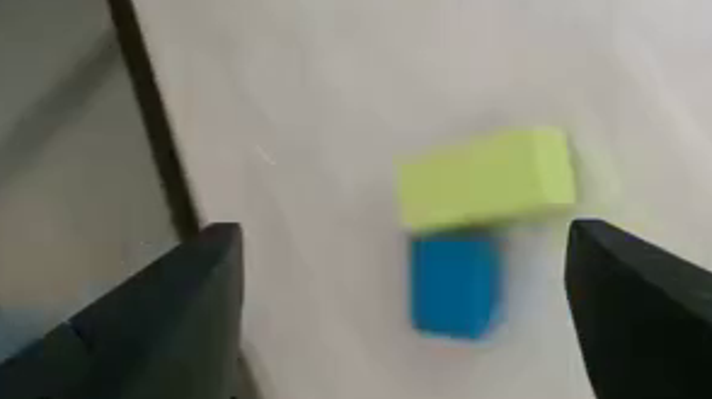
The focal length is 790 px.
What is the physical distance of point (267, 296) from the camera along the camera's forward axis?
1.286 ft

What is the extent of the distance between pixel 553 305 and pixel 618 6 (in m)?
0.115

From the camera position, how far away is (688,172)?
0.272 m

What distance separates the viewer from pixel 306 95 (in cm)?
38.2

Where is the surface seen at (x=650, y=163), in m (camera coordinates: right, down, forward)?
(0.104, -0.013, 0.280)

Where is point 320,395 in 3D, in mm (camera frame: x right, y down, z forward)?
(-16, 89, 369)

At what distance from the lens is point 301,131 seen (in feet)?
1.253

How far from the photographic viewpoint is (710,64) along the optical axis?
0.268 m

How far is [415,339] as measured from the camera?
33.8 centimetres

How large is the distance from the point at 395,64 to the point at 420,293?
0.105 metres

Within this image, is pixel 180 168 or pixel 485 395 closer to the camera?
pixel 485 395

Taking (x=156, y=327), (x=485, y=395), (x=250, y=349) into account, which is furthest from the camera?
(x=250, y=349)

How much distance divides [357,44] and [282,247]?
105 mm

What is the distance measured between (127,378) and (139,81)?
16.64 inches

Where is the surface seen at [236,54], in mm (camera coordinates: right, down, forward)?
(-64, -78, 414)

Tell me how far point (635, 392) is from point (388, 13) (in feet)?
0.930

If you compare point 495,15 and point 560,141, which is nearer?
point 560,141

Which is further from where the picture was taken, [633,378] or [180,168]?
[180,168]

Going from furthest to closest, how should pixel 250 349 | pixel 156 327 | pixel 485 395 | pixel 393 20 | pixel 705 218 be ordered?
1. pixel 250 349
2. pixel 393 20
3. pixel 485 395
4. pixel 705 218
5. pixel 156 327

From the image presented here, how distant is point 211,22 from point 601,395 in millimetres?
366

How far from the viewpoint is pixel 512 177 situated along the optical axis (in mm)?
282

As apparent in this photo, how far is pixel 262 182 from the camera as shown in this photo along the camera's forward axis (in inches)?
15.62

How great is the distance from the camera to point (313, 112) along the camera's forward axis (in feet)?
1.240
